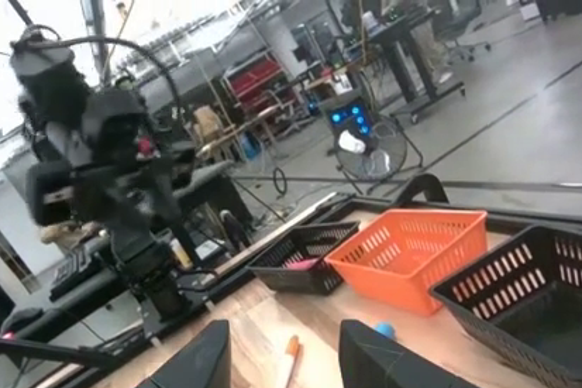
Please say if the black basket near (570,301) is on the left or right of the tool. Right
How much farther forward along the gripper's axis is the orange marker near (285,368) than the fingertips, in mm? Around 313 mm
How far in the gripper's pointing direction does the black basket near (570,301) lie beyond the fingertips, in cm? Around 22.7 cm
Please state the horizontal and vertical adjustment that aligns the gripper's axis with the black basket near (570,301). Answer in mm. Right 249 mm, down 104 mm
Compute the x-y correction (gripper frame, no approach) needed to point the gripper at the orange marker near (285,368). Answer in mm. Right 35 mm, down 225 mm
